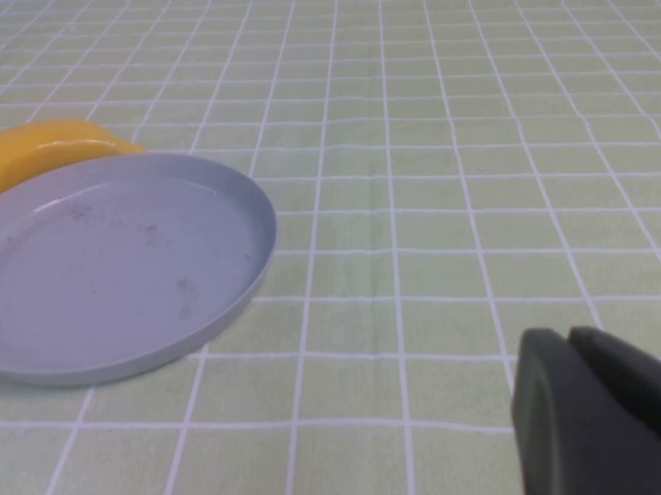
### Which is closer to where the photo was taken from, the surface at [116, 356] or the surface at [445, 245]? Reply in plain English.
That would be the surface at [116, 356].

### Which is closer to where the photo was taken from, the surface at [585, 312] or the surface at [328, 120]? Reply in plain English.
That would be the surface at [585, 312].

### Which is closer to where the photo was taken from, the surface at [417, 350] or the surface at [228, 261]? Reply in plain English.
That would be the surface at [417, 350].

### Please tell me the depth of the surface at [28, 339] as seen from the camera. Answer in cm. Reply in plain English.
Depth: 31.6cm.

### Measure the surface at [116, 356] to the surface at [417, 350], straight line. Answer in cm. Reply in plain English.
That's roughly 14.8cm.

